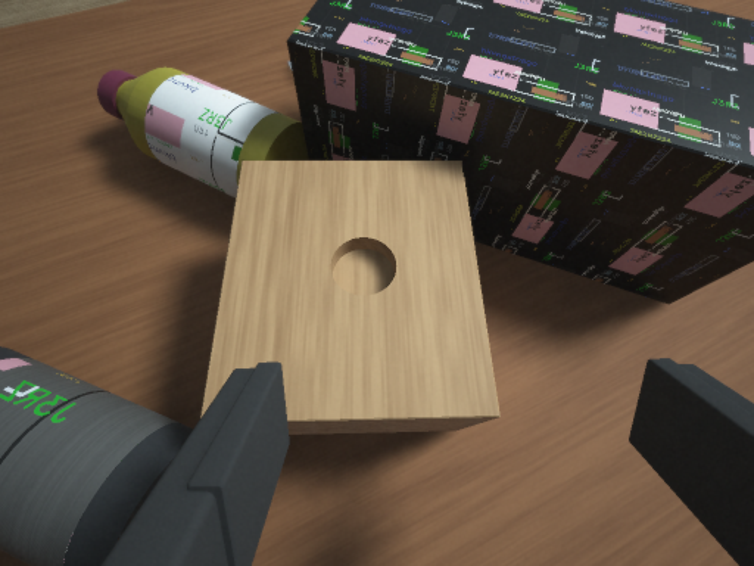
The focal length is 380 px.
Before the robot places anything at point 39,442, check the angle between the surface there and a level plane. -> 17°
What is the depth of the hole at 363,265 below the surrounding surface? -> 0.010 metres
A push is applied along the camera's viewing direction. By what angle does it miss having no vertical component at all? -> 65°
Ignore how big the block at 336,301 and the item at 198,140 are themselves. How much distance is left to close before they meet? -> 0.006 metres
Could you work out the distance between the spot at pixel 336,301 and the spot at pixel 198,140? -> 0.136 metres
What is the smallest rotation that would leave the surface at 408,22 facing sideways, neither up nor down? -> 90°
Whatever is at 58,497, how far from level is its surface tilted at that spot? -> 3°
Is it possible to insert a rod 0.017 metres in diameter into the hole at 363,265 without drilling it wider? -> yes
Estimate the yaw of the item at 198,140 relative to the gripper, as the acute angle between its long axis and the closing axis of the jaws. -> 28°
